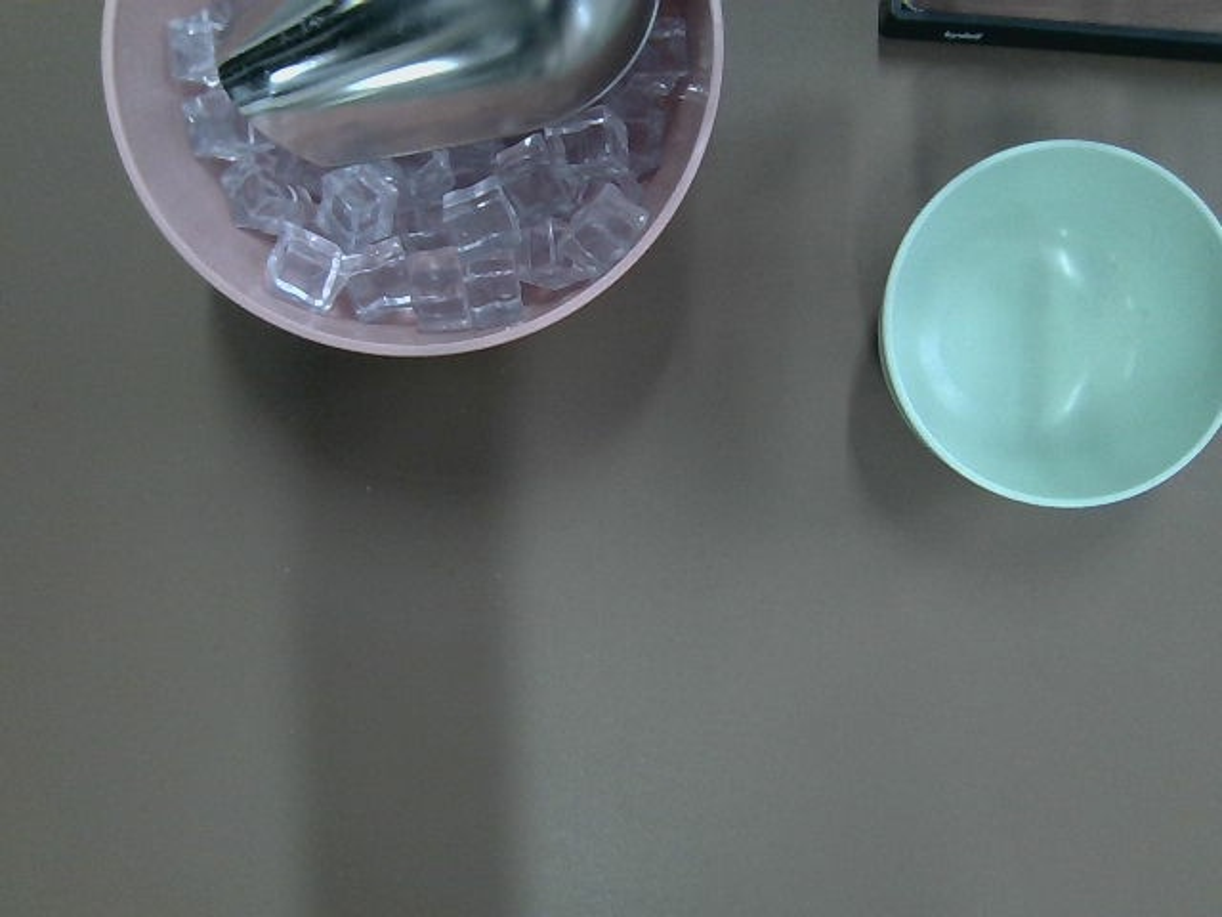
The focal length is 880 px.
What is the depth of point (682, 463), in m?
0.384
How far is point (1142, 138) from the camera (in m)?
0.386
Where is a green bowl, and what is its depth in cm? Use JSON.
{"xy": [1051, 325], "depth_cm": 37.7}
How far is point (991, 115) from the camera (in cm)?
38.6
